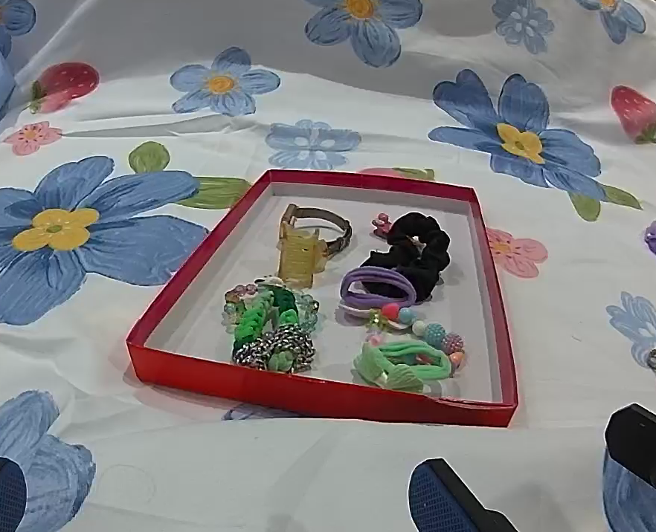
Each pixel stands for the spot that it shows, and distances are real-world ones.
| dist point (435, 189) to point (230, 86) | 309 mm |
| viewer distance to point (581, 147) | 630 mm |
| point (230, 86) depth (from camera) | 575 mm |
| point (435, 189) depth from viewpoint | 446 mm |
